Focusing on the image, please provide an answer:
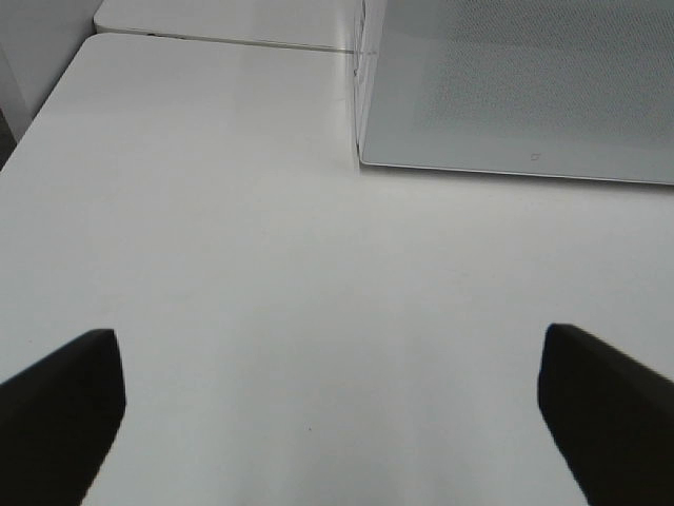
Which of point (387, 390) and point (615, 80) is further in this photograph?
point (615, 80)

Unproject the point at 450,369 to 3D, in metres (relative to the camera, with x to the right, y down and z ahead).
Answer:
(0.084, 0.102, 0.382)

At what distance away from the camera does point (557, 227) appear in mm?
480

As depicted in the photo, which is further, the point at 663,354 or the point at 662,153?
the point at 662,153

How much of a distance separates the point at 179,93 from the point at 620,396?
0.575 metres

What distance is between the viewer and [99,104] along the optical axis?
1.860 ft

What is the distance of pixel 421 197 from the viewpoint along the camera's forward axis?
49.7 centimetres

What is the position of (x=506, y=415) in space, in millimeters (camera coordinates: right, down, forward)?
(118, 128, 360)

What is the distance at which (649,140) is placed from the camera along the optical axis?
477 mm

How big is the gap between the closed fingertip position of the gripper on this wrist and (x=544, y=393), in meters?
0.049

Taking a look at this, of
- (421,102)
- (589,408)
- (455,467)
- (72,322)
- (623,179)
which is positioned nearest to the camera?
(589,408)

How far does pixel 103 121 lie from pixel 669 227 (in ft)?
1.859

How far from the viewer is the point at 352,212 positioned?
481 mm

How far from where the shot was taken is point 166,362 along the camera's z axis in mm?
373

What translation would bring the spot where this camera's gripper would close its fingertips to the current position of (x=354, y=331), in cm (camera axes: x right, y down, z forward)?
(1.5, 4.6, 27.8)

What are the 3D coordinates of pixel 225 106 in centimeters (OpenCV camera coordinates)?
(-12.1, -13.6, 57.6)

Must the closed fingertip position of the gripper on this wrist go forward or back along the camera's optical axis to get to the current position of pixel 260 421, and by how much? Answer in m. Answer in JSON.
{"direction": "forward", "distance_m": 0.229}

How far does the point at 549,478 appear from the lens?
335mm

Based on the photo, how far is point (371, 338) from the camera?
396 millimetres

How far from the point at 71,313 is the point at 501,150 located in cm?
39.2

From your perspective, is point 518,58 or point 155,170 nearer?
point 518,58

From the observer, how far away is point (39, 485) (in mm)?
88

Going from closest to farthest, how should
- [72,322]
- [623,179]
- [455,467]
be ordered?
[455,467] → [72,322] → [623,179]

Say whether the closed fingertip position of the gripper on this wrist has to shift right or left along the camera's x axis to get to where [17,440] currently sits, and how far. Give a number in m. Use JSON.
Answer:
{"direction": "left", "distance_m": 0.050}

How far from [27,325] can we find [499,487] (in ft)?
1.135

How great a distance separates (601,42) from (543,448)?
30.5 cm

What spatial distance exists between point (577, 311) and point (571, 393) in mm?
346
